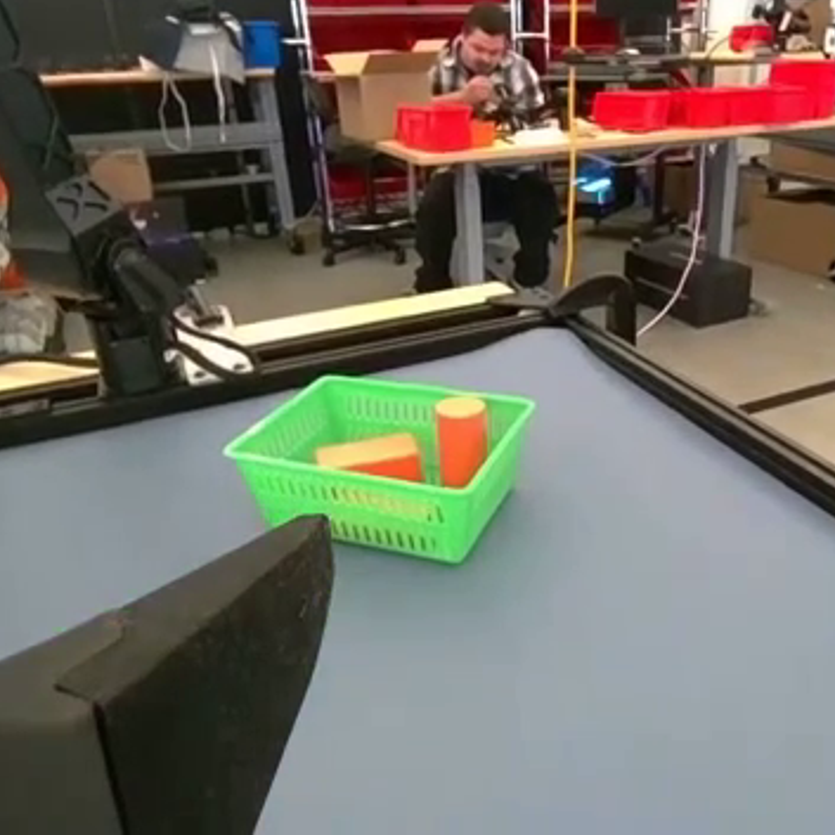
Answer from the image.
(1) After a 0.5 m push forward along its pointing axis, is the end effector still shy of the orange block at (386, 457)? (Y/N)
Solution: N
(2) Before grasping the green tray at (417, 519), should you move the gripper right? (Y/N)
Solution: N
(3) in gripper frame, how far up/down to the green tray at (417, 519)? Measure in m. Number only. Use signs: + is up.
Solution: -0.138
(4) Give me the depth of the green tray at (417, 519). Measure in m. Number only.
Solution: 0.400
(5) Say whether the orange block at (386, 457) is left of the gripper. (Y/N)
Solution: Y
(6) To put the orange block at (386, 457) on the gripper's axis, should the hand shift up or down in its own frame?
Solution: down
